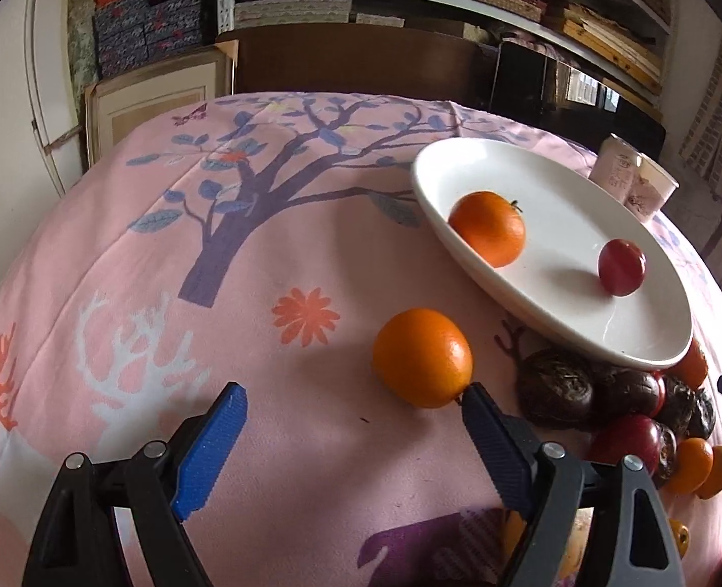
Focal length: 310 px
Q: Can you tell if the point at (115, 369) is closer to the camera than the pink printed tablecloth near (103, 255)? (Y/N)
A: Y
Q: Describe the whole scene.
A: A table is covered with a pink cloth printed with a tree, antlers and a flower, and a gripper's two fingers reach in from the bottom on either side of an orange fruit. To the right, a white bowl holds an orange fruit and a small red one, with a cluster of dark, red and orange fruit in front of it. Behind the table are a dark wooden chair back, a pale frame and shelves stacked with boxes.
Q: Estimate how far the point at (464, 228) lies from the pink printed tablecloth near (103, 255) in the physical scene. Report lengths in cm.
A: Roughly 22.6 cm
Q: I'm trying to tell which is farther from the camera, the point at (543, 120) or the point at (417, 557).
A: The point at (543, 120)
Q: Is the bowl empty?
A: No, there is fruit in it.
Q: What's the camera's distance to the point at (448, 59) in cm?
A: Roughly 80.0 cm
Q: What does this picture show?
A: A gripper with blue-lined fingers is reaching toward an orange fruit on a pink printed tablecloth, beside a white bowl and more fruit.
